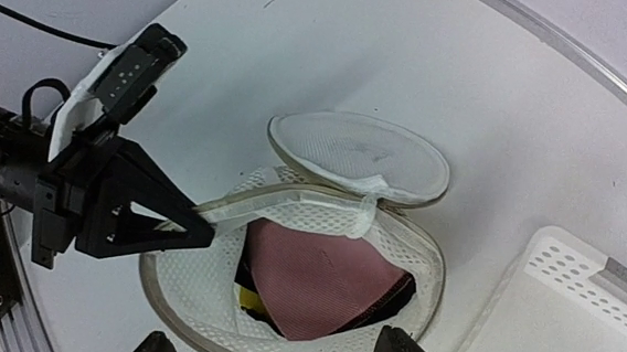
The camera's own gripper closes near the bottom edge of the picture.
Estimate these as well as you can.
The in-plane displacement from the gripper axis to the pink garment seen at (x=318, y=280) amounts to 0.030 m to the right and 0.103 m down.
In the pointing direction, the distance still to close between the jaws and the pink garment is 0.133 m.
